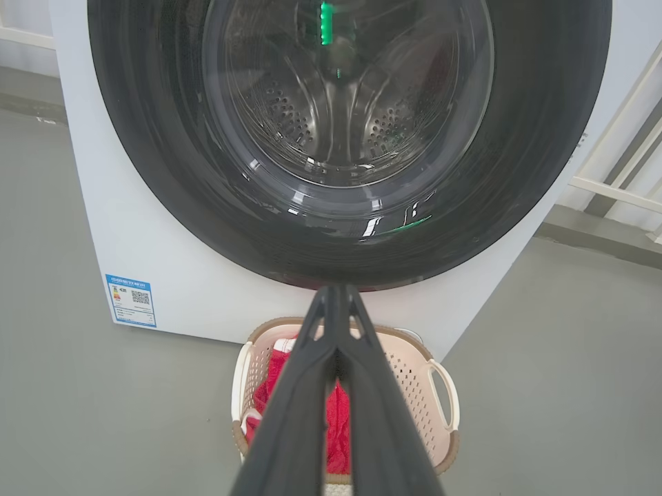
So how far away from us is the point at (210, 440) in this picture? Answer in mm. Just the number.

509

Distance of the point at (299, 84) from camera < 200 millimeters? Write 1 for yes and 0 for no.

0

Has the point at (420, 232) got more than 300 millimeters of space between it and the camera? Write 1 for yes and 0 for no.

1

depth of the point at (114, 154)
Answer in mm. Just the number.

413

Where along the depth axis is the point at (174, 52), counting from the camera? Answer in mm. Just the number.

337

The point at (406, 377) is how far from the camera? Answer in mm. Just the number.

559

